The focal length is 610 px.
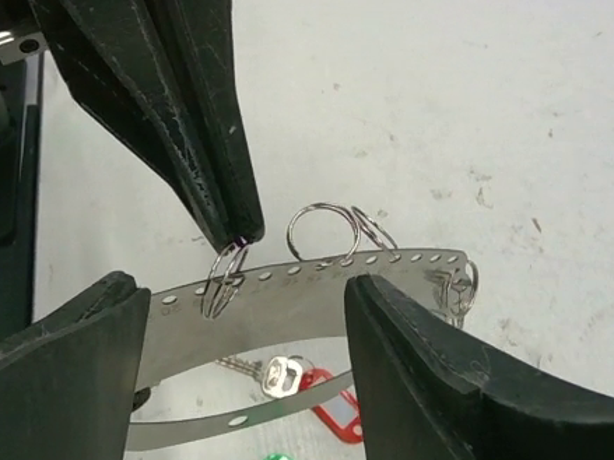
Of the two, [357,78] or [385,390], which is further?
[357,78]

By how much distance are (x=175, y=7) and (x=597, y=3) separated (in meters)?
0.612

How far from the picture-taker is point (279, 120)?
1.593 feet

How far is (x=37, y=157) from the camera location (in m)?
0.447

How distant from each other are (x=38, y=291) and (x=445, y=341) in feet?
1.110

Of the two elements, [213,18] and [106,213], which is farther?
[106,213]

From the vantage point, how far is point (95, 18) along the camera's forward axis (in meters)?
0.133

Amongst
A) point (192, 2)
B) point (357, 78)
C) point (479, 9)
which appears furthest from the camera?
point (479, 9)

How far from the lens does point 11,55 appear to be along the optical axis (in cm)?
18.4

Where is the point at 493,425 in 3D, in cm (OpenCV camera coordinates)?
(1.9, 2.0, 6.4)

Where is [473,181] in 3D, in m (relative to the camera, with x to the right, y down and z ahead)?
(0.124, -0.037, 0.466)

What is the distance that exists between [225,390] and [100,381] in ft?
0.821

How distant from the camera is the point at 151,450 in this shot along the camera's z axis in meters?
0.325

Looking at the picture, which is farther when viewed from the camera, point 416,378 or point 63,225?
point 63,225

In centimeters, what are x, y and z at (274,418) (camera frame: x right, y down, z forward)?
(-1.9, 10.5, 34.2)

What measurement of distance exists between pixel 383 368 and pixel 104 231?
1.096ft

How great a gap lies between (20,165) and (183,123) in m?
0.336

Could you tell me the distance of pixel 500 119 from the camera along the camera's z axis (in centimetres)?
50.9

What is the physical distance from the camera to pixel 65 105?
0.477 m

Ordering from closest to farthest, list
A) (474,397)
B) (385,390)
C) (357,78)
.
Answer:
1. (474,397)
2. (385,390)
3. (357,78)

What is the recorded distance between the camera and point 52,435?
0.275ft

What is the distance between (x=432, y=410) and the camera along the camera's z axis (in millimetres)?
83

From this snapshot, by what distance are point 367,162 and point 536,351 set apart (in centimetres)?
17.7
